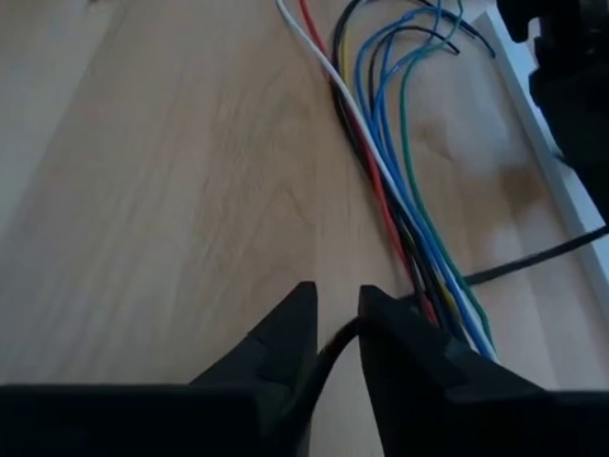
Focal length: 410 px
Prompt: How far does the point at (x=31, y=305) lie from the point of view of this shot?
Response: 3.6 inches

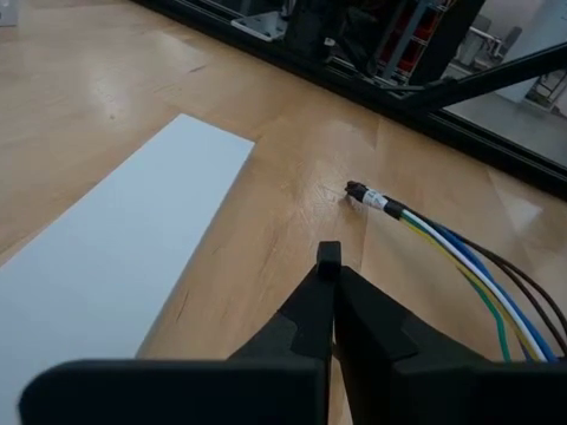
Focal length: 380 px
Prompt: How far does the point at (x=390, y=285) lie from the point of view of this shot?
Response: 7.7 inches

